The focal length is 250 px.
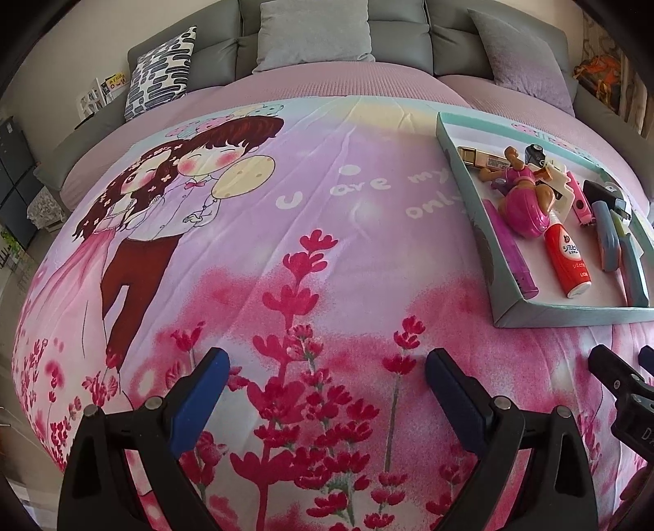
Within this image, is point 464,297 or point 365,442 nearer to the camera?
point 365,442

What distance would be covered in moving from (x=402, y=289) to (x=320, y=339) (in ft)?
0.173

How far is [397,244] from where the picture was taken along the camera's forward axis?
152 mm

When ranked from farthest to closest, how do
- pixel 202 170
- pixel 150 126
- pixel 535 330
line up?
pixel 150 126 → pixel 202 170 → pixel 535 330

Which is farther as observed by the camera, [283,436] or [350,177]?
[350,177]

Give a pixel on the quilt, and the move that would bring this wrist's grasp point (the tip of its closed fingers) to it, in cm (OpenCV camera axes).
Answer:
(285, 244), offset (-2.5, -5.8, 2.9)

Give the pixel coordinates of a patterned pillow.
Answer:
(162, 71)

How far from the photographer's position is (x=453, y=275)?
0.136 metres

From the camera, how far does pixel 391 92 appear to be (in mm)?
364

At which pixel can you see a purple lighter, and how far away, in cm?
[512,255], 12.6 cm

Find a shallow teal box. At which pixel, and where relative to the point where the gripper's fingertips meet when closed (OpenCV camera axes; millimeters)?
(481, 219), offset (96, -73, -1)

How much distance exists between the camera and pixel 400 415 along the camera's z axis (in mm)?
97

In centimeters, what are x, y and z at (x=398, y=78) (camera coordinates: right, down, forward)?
(17.2, -47.8, 43.0)

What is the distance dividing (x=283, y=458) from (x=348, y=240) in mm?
128

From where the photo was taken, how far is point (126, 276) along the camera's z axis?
0.159 metres

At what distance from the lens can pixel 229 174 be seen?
221 mm

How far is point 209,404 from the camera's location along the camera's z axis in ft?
0.284

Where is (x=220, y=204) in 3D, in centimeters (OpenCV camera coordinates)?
(-9.0, -6.6, 19.4)

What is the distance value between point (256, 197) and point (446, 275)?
0.508 ft

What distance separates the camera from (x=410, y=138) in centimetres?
22.9

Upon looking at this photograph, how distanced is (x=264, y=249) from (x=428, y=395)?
128 millimetres
